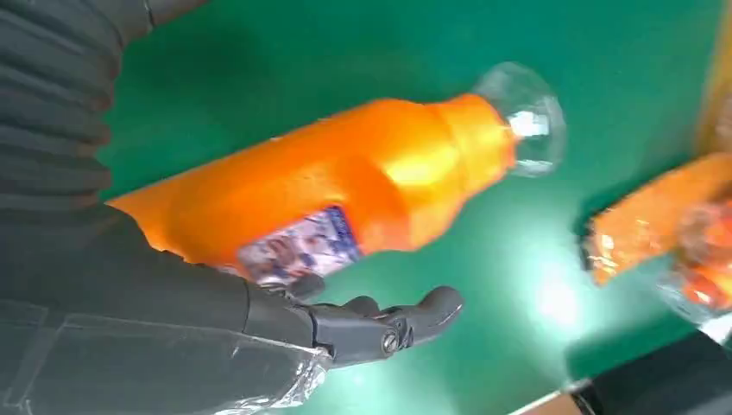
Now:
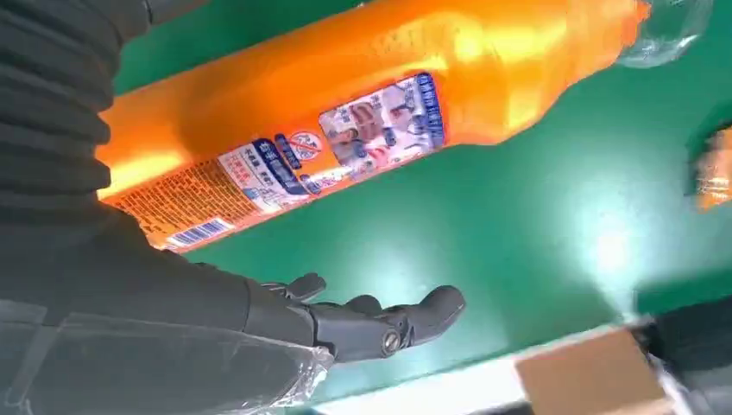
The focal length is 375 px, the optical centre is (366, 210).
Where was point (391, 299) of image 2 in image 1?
[327, 397]
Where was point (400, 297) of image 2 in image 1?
[336, 394]
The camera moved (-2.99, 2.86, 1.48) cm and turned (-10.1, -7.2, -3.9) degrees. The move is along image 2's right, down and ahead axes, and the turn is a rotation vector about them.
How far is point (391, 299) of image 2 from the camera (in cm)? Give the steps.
Same point in image 1: (327, 397)
Lens distortion: small
Corrected for the turn = (327, 397) rotated by (10.1, 7.2, 3.9) degrees = (366, 318)
Parallax in x = 366 - 391 = -25 px
Pixels from centre = 366 - 366 = 0 px
Depth = (focal length * move right - pixels from centre * move ahead) / parallax = (375 * (-2.99) - 0 * 1.48) / (-25) = (-1121.25 - 0) / (-25) = -1121.25 / (-25) = 44.9 cm
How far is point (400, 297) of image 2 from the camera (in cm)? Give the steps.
Same point in image 1: (336, 394)
Lens distortion: small
Corrected for the turn = (336, 394) rotated by (10.1, 7.2, 3.9) degrees = (374, 317)
Parallax in x = 374 - 400 = -26 px
Pixels from centre = 374 - 366 = 8 px
Depth = (focal length * move right - pixels from centre * move ahead) / parallax = (375 * (-2.99) - 8 * 1.48) / (-26) = (-1121.25 - 11.84) / (-26) = -1133.09 / (-26) = 43.6 cm
